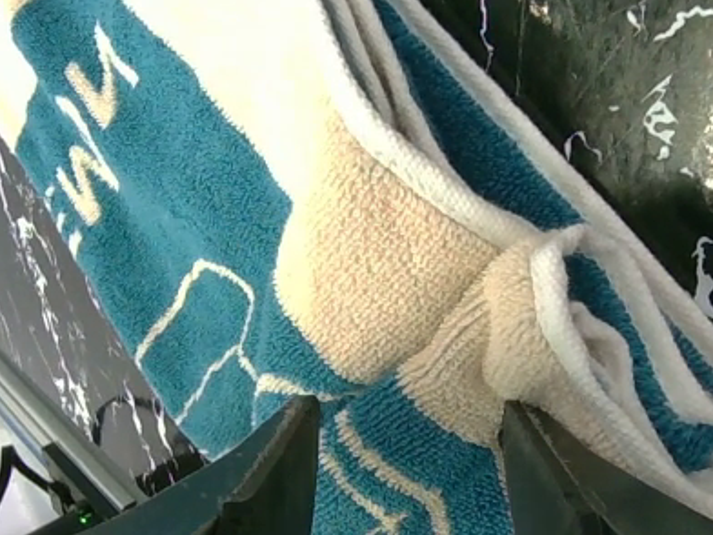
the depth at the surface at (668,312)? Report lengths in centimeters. About 12.0 centimetres.
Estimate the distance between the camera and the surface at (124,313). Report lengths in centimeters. About 26.3 centimetres.
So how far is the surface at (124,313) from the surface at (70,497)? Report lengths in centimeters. About 36.4 centimetres.
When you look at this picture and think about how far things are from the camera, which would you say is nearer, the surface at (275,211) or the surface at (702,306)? The surface at (702,306).
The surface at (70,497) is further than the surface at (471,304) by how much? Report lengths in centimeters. About 43.1 centimetres.
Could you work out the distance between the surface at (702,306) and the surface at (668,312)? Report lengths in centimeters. About 1.0 centimetres.
